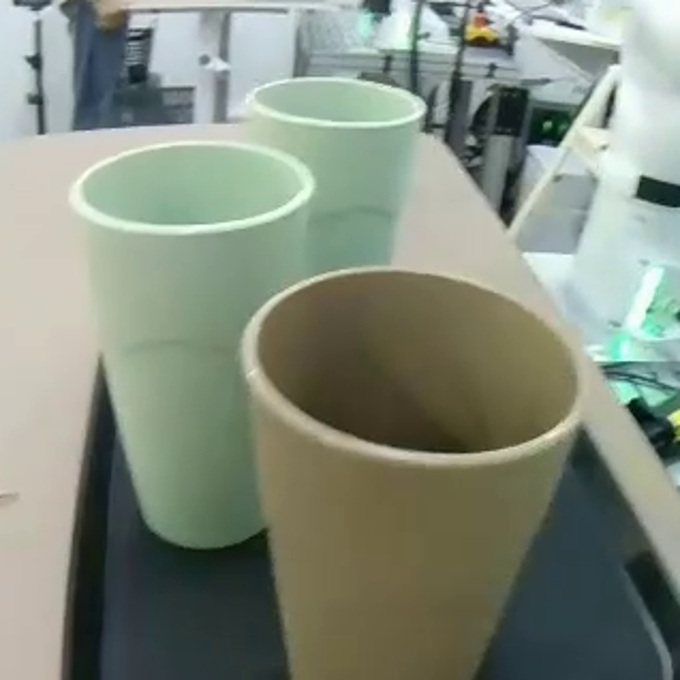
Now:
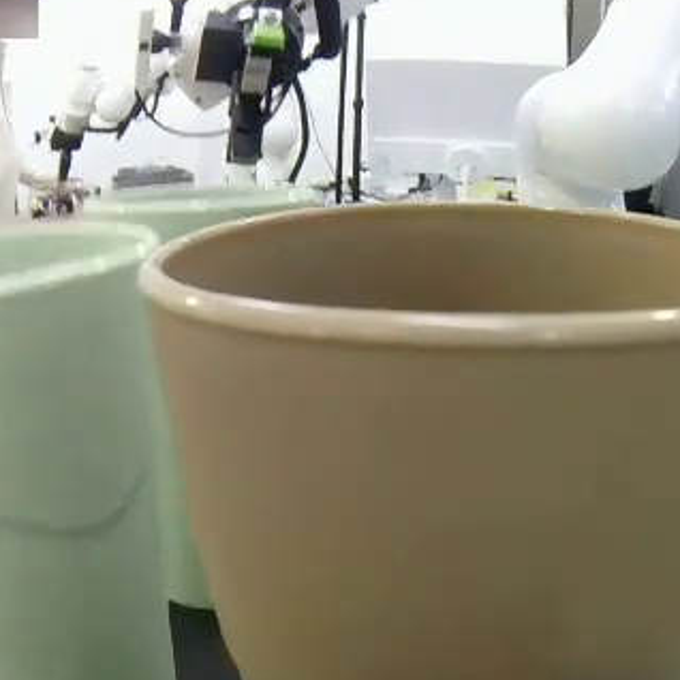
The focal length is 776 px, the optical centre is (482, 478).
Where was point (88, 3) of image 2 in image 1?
out of view
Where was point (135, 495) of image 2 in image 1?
hidden
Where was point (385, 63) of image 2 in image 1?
out of view
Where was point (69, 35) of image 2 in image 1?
out of view
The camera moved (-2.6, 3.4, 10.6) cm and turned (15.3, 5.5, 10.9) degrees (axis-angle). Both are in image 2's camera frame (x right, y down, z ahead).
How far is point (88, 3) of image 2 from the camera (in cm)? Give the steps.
In image 1: out of view, so can't triangulate
Depth by eye ≈ 219.4 cm
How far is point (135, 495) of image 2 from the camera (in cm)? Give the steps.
In image 1: hidden, so can't triangulate
Depth by eye ≈ 15.8 cm
